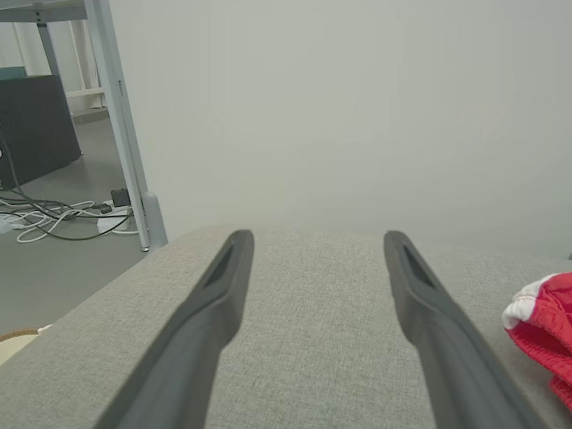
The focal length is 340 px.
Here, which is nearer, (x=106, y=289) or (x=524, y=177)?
(x=106, y=289)

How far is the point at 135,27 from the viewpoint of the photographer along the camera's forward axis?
2.447 feet

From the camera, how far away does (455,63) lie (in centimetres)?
53.7

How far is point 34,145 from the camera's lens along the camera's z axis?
5.841ft

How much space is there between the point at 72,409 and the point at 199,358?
22.0cm

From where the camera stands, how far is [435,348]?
0.213ft

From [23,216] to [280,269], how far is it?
1.48 m

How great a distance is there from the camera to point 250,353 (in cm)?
25.5

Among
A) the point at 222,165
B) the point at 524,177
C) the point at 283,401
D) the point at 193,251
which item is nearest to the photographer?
the point at 283,401

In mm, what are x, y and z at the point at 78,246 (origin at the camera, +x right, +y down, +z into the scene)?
(-694, 111, 1236)

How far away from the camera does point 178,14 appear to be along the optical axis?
2.280ft

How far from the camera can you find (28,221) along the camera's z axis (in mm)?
1417

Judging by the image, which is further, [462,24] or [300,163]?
[300,163]

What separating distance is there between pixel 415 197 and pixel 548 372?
477mm

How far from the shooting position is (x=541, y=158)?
0.54 metres

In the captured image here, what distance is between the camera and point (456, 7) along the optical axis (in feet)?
1.66

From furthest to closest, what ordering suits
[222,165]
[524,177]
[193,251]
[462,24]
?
[222,165] > [524,177] > [462,24] > [193,251]

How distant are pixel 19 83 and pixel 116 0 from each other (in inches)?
49.81

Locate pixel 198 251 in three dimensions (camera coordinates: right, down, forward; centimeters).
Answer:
(-10.1, 4.4, 41.7)

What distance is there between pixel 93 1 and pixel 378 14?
60.5cm

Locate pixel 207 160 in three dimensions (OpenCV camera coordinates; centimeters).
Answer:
(-17.7, -12.4, 82.0)

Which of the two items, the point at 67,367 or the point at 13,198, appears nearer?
the point at 67,367

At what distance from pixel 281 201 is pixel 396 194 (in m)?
0.26
